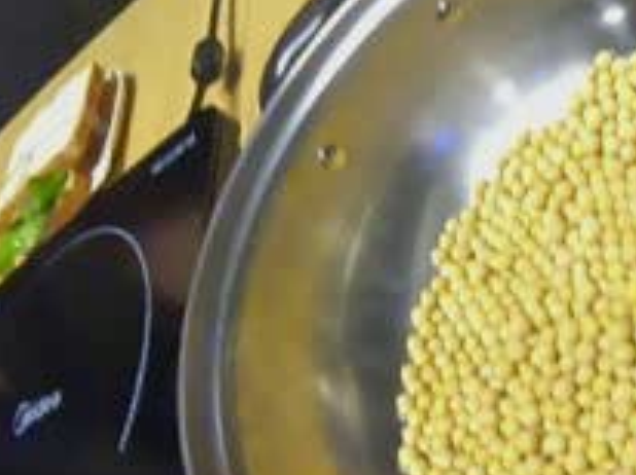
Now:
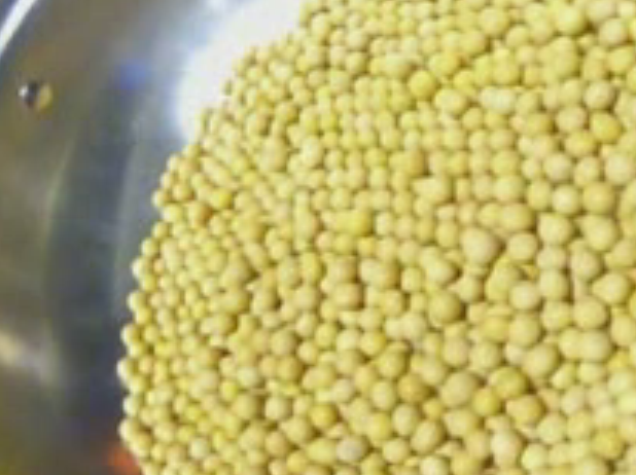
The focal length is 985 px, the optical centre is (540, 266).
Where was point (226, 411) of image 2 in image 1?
[505, 444]
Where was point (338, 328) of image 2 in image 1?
[614, 380]
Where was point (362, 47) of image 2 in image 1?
[634, 140]
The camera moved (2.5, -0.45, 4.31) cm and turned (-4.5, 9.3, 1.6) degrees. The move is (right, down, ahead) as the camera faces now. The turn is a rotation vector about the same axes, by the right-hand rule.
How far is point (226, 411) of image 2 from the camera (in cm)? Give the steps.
Match in image 1: (505, 444)
Lens distortion: too large to triangulate
Depth by eye ≈ 22.2 cm
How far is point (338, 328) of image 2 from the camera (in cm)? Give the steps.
Match in image 1: (614, 380)
Lens distortion: too large to triangulate
Depth by eye ≈ 21.2 cm
